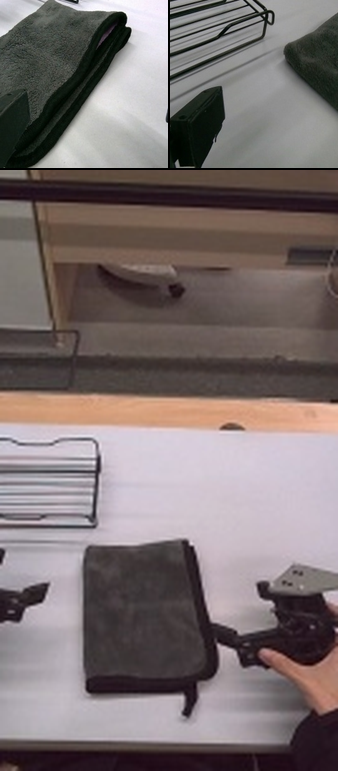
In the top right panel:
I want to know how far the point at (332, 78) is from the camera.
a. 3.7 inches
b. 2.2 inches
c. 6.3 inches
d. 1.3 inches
c.
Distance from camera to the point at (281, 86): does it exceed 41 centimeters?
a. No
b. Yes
a.
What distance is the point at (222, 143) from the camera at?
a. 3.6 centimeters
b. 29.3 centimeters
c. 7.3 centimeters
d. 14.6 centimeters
d.
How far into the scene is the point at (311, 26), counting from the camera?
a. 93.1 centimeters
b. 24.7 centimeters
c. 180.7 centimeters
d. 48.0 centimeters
b.
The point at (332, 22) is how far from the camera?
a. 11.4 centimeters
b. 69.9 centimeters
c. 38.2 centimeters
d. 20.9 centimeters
d.
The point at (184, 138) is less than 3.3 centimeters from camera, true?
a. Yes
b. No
b.
